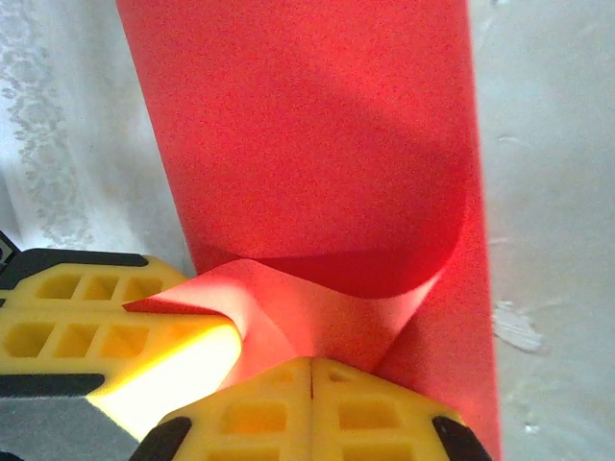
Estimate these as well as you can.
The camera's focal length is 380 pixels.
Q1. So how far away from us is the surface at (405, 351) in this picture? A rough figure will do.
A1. About 0.07 meters.

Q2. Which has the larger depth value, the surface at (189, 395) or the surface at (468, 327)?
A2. The surface at (189, 395).

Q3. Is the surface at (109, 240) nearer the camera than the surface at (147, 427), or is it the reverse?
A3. The surface at (147, 427).

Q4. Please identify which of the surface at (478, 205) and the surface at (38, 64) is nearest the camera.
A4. The surface at (478, 205).

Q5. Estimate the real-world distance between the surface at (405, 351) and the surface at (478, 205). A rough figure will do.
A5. About 0.03 meters.

